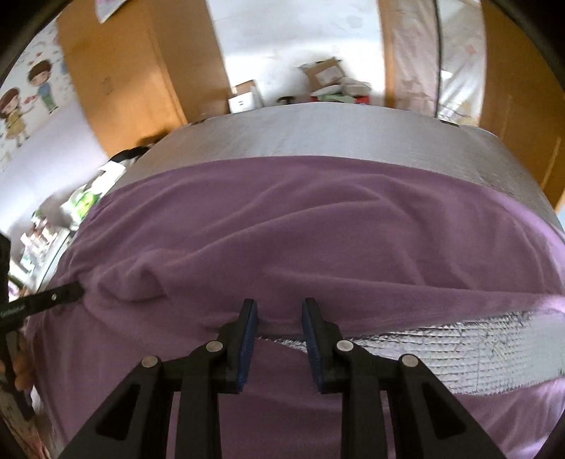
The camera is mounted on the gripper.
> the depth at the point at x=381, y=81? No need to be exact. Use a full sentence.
The camera sees the point at x=381, y=81 at a depth of 84 cm.
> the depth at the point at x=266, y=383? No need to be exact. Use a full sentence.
The camera sees the point at x=266, y=383 at a depth of 10 cm.
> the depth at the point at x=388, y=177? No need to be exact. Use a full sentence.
The camera sees the point at x=388, y=177 at a depth of 18 cm.
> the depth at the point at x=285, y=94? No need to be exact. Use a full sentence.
The camera sees the point at x=285, y=94 at a depth of 109 cm.
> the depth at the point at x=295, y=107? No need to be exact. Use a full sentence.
The camera sees the point at x=295, y=107 at a depth of 38 cm.
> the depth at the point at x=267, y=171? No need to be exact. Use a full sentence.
The camera sees the point at x=267, y=171 at a depth of 21 cm.
